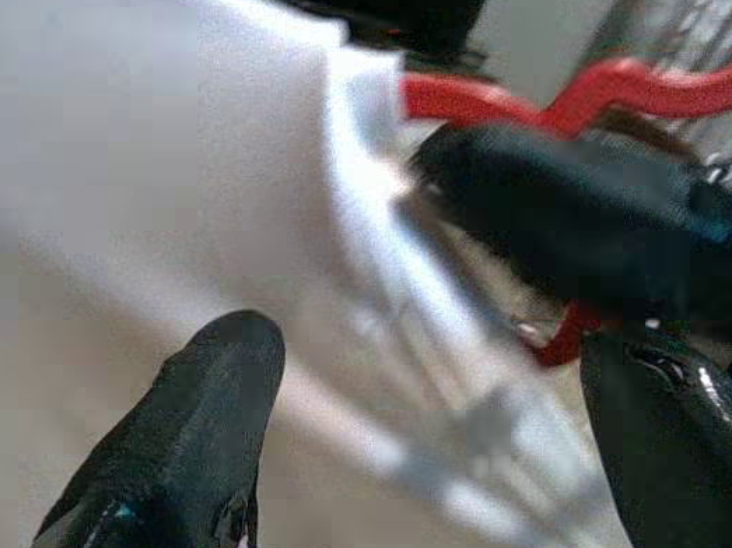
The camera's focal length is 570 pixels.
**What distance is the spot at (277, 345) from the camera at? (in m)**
0.102 meters

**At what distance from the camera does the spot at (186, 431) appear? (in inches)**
2.6 inches

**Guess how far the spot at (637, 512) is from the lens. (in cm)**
7.8 centimeters

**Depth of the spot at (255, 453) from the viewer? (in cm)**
9.5 centimeters

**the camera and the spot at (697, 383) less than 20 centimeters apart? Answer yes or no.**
yes

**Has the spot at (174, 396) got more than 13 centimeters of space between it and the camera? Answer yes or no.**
no

